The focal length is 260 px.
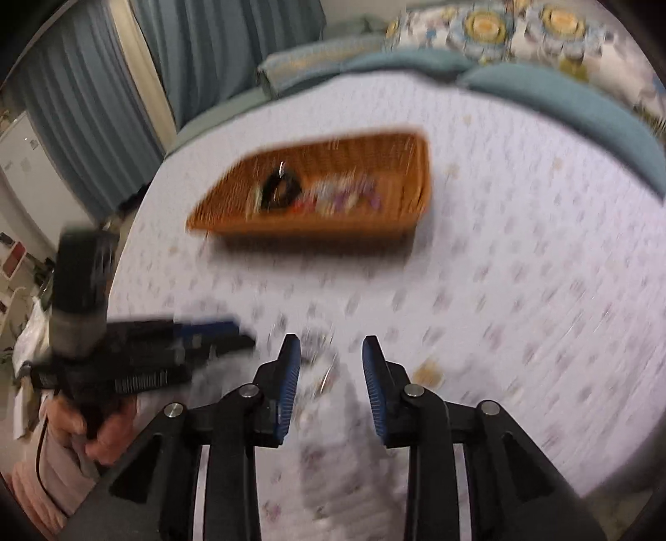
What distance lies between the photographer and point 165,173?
0.702 metres

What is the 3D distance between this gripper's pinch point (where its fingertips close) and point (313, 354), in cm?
7.4

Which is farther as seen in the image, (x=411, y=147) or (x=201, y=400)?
(x=411, y=147)

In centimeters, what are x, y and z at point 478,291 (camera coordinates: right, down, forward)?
(12.2, 1.2, 18.9)

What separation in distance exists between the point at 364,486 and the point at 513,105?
778 mm

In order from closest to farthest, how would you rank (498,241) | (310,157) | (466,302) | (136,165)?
1. (466,302)
2. (498,241)
3. (310,157)
4. (136,165)

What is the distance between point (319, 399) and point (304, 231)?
140 millimetres

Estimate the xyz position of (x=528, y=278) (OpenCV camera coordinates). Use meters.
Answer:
(0.176, 0.001, 0.180)

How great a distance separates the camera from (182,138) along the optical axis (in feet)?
4.059

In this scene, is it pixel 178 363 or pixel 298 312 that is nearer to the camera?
pixel 178 363

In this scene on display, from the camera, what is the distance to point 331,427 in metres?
0.154

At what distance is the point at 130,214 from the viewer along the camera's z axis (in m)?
1.934

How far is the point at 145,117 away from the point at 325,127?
6.720ft

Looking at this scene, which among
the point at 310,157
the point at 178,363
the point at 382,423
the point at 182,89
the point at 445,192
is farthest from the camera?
the point at 182,89

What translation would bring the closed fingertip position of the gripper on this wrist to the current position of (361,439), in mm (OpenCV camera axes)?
(19, 71, 15)

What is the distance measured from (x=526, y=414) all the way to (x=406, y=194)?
0.808 feet

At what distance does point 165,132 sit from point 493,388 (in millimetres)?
2462

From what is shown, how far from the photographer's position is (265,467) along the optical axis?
139 mm

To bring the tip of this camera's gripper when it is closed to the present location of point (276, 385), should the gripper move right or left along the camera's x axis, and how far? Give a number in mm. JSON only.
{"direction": "left", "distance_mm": 20}

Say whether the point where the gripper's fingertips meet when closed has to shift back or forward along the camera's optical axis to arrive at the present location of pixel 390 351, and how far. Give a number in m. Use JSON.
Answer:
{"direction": "forward", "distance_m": 0.053}

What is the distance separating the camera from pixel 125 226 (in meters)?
1.824

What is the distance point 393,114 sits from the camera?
0.516 metres

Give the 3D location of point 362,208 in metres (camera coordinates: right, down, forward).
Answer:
(0.033, -0.075, 0.273)

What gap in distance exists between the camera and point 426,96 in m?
0.543

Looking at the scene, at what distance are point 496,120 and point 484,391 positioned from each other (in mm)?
543

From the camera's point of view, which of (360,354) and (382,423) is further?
(360,354)

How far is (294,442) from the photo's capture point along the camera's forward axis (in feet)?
0.493
